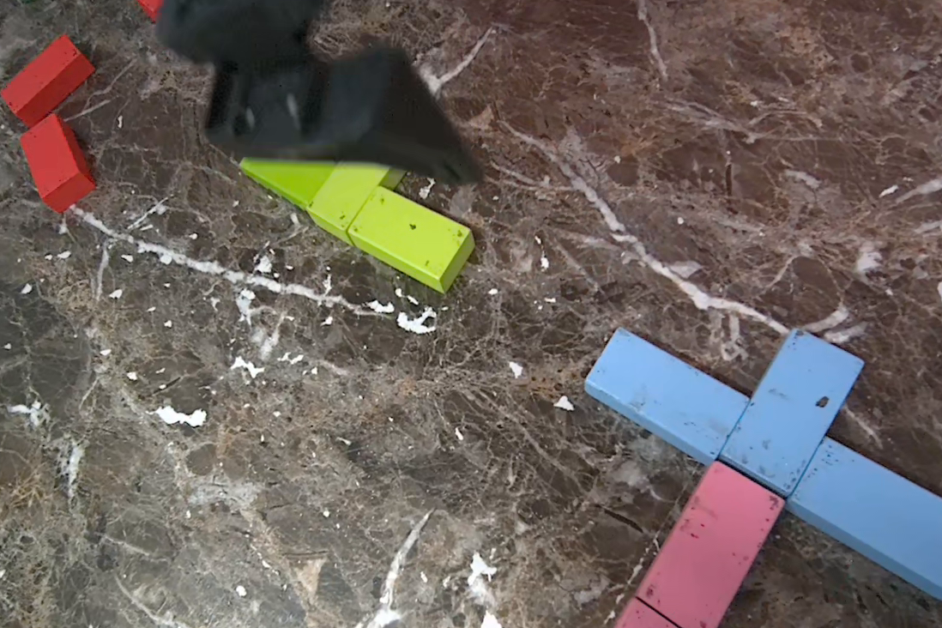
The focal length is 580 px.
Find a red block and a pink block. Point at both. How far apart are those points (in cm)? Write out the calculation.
Red block: at (57, 70), depth ≈ 40.1 cm
Pink block: at (692, 582), depth ≈ 22.2 cm
Offset across the image ≈ 45.5 cm
Depth offset = 40.1 − 22.2 = 17.9 cm
Straight-line distance = √(offset across the image² + depth offset²) = √(45.5² + 17.9²) = 48.9 cm
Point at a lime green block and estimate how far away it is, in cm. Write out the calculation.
Position in the image: (401, 231)
Edge pixels: (395, 268), (426, 208)
Size in the image = √((426 − 395)² + (268 − 208)²) = 68 px
Actual size ≈ 3.4 cm
Depth = focal length × actual size / size in the image = 580 × 3.4 / 68 = 29.0 cm
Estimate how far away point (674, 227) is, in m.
0.281
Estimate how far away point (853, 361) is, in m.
0.231
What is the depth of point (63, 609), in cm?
29.5
